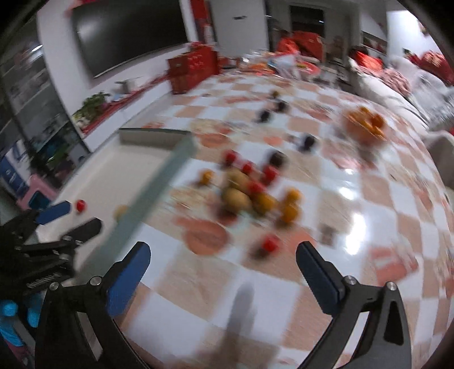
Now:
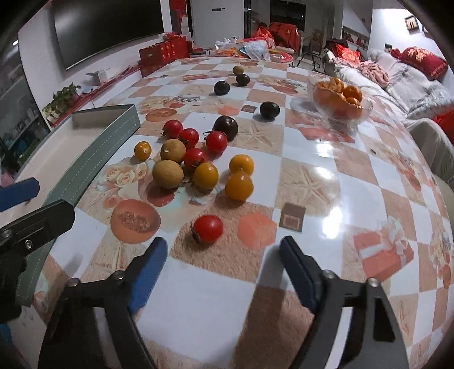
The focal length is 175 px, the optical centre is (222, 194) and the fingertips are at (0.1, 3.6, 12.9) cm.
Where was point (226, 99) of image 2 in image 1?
[270, 128]
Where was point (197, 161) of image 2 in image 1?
[258, 191]
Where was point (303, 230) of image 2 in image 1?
[335, 246]
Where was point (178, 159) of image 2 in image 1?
[242, 188]
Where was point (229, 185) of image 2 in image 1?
[285, 213]
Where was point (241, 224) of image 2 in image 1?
[292, 241]
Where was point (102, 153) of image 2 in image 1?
[167, 177]
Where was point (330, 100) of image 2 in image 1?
[358, 131]
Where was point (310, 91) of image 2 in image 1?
[340, 118]
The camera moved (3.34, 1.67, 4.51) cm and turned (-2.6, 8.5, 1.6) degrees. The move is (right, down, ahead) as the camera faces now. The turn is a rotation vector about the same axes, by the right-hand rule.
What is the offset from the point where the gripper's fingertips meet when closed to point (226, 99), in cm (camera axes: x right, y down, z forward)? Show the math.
In image 1: (270, 128)
Lens distortion: too large to triangulate
Depth ≈ 25.3 cm
Right of the camera ≈ 0.5 cm
Down from the camera ≈ -15.3 cm
From the fingertips = (right, down, depth) − fingertips = (0.5, -15.3, 25.3) − (0.1, 3.6, 12.9) = (0.4, -18.9, 12.4) cm
Between the fingers? no
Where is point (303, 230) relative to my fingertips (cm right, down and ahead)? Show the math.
In image 1: (335, 246)
Lens distortion: too large to triangulate
Depth ≈ 12.4 cm
Right of the camera ≈ 6.3 cm
Down from the camera ≈ 2.8 cm
From the fingertips = (right, down, depth) − fingertips = (6.3, 2.8, 12.4) − (0.1, 3.6, 12.9) = (6.2, -0.8, -0.5) cm
Between the fingers? no
